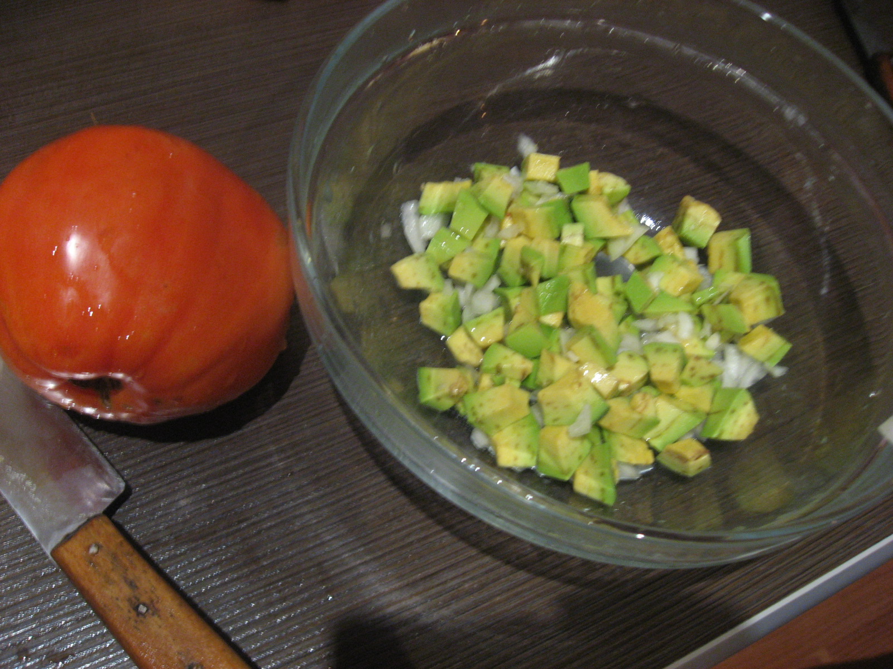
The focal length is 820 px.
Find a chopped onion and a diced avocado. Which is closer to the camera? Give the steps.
Chopped onion: at (412, 226), depth ≈ 32.3 cm
Diced avocado: at (596, 475), depth ≈ 28.1 cm
Compare the depths: 28.1 < 32.3
Closer to the camera: diced avocado
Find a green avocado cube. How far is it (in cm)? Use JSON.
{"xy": [569, 400], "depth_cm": 28.5}
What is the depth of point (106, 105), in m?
0.355
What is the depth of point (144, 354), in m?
0.254
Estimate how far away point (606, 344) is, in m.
0.299
